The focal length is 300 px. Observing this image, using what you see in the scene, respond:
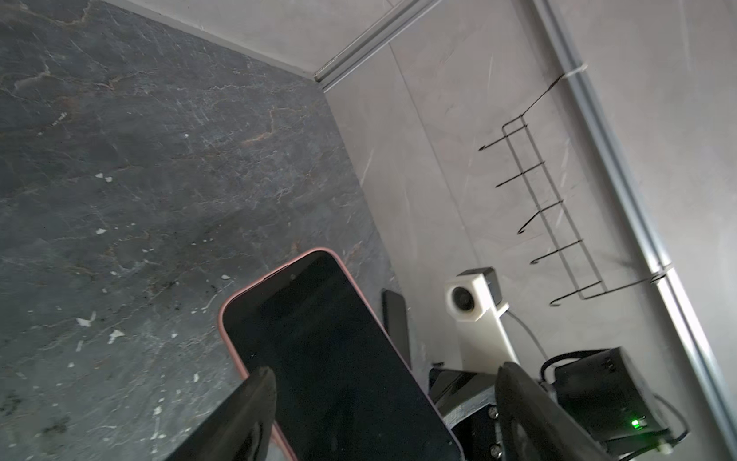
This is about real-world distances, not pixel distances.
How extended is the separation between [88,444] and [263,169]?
338 millimetres

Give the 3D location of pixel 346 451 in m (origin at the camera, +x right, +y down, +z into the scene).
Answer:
(-0.011, 0.108, 0.164)

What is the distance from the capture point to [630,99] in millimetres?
486

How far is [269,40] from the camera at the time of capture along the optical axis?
22.45 inches

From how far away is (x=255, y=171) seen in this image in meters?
0.466

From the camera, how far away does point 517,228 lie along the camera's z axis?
61.4 cm

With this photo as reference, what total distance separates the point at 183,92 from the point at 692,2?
78.8 cm

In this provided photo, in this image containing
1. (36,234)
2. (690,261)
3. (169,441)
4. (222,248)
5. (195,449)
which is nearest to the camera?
(195,449)

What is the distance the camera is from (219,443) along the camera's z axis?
0.231ft

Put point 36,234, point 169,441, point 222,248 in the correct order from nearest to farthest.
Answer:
point 36,234 → point 169,441 → point 222,248

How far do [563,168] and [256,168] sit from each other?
0.560 metres

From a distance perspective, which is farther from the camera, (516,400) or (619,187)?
(619,187)

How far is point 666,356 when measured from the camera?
0.526 meters

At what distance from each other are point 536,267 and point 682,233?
23.9 centimetres

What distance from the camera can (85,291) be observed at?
0.274m

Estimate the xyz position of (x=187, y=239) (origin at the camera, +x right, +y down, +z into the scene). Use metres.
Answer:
(-0.204, 0.008, 0.355)

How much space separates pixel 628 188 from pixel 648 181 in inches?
1.80

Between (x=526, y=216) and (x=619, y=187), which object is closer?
(x=619, y=187)

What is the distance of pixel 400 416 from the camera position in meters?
0.176

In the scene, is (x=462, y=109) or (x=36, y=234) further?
(x=462, y=109)

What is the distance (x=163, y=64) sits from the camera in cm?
39.8

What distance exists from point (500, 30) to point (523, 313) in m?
0.555

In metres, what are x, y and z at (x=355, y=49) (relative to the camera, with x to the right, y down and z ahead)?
(-0.029, -0.401, 0.685)
